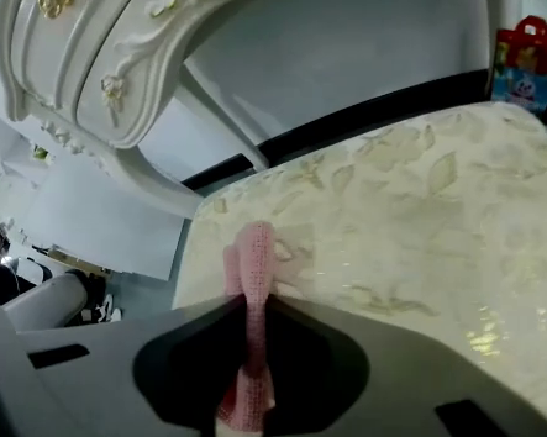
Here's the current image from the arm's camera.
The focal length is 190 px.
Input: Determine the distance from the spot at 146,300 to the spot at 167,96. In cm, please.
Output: 122.4
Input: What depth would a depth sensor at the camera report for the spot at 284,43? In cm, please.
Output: 39.6
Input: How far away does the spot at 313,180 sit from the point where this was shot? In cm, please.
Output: 12.8
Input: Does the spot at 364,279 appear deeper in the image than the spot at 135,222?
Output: No.
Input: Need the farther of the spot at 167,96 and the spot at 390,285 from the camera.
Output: spot at 167,96
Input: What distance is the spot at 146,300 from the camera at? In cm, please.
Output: 96.3
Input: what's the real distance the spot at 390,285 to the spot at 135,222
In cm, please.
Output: 104.2
